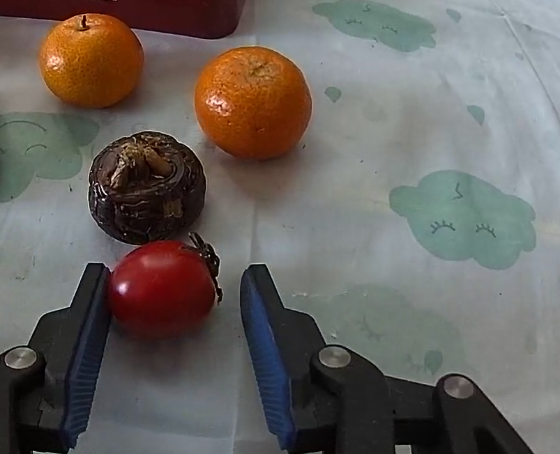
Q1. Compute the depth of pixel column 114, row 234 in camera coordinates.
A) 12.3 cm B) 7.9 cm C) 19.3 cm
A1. A)

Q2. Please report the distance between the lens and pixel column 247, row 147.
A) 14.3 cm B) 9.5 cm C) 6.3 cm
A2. A)

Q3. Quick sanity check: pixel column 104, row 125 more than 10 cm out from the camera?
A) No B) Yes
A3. B)

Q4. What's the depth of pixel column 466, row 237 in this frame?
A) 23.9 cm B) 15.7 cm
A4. B)

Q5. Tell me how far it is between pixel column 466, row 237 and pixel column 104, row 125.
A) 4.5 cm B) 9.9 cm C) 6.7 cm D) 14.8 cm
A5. D)

